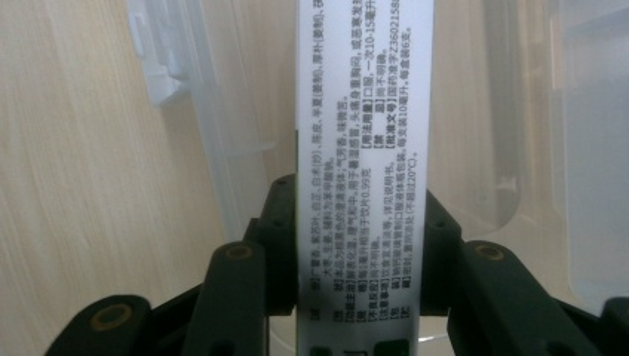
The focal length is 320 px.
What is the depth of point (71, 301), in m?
0.228
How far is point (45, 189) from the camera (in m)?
0.212
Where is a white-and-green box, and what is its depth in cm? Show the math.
Location: (362, 134)
Edge pixels: (297, 177), (426, 178)
Apparent span = sqrt((426 - 297)^2 + (178 - 177)^2) = 129 px
Physical span ≈ 2.8 cm
Depth = focal length * physical span / apparent span = 320 * 2.8 / 129 = 6.9 cm
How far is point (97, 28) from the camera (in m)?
0.195
